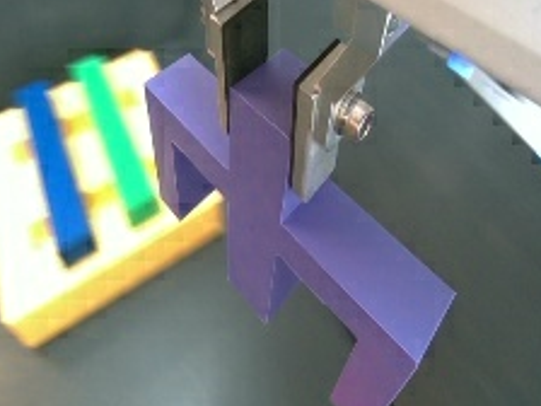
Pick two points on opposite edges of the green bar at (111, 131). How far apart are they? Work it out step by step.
Physical size ≈ 19.9 cm
Edges: (86, 59), (144, 223)
Apparent size = √((144 - 86)² + (223 - 59)²) = 174 px
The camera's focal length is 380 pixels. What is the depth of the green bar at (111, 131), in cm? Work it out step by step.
Distance = focal length · physical size / apparent size = 380 · 19.9 / 174 = 43.5 cm
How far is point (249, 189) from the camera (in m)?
0.161
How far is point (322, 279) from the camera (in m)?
0.149
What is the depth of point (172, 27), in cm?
61.2
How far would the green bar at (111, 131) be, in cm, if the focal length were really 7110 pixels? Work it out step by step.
Distance = focal length · physical size / apparent size = 7110 · 19.9 / 174 = 813.2 cm
